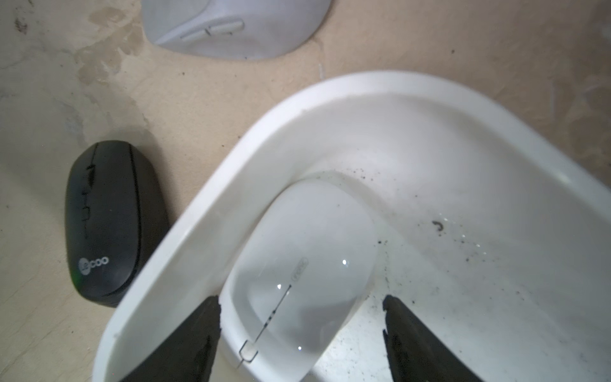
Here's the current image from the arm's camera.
> Which object, the point at (139,197) or the point at (252,14), has more distance to the camera?
(a) the point at (252,14)
(b) the point at (139,197)
b
> Estimate depth: the point at (496,262).
(a) 11.1 cm
(b) 15.8 cm
a
> Straight-line distance, the point at (139,197) to the point at (170,200)?
(a) 1.0 cm
(b) 2.1 cm
b
